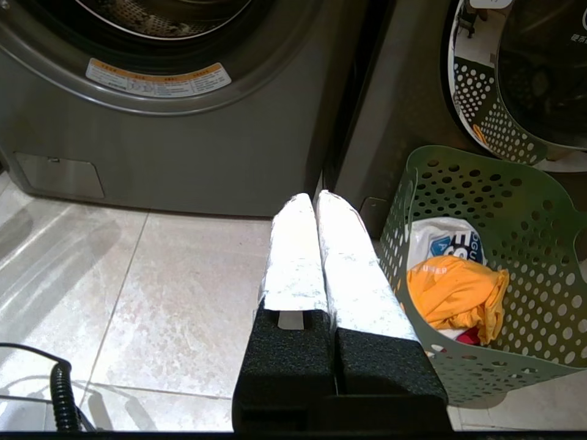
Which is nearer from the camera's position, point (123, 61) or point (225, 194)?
point (123, 61)

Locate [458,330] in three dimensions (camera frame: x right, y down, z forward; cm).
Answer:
(30.1, 20.2, 73.6)

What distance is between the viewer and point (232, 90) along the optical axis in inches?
26.70

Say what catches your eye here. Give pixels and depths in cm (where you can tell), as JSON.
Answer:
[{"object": "black coiled cable", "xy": [60, 385]}, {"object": "basket", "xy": [507, 269], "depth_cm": 78.9}, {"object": "yellow garment", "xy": [455, 294], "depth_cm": 71.9}]

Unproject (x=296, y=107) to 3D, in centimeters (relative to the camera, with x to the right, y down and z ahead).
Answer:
(0.4, -19.9, 69.7)

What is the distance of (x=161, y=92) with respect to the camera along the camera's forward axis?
68.3cm

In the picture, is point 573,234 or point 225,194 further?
point 225,194

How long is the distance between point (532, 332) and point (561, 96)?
394 millimetres

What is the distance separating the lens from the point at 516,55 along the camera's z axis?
579 millimetres

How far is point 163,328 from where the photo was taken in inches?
29.41

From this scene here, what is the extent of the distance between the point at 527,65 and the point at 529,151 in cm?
16.5

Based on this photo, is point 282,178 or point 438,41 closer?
point 438,41

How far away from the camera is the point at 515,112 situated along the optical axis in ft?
2.127

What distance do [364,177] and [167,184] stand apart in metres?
0.407

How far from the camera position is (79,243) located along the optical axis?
0.830m

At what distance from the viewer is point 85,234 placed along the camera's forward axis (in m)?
0.844

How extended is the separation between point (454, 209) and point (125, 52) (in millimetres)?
680

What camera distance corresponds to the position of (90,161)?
30.66 inches
